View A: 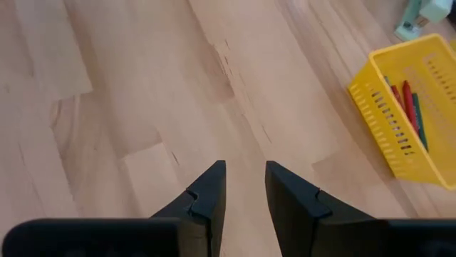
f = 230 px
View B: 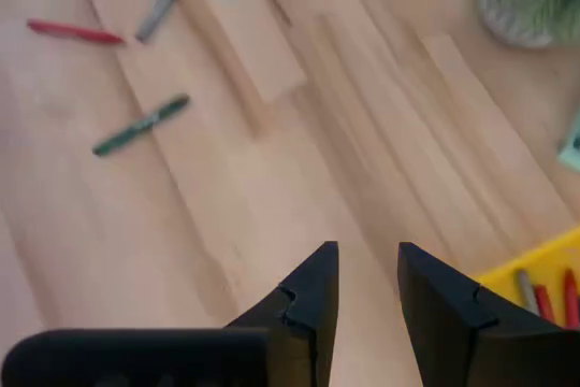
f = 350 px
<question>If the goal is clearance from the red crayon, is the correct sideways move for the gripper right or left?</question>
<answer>Right.</answer>
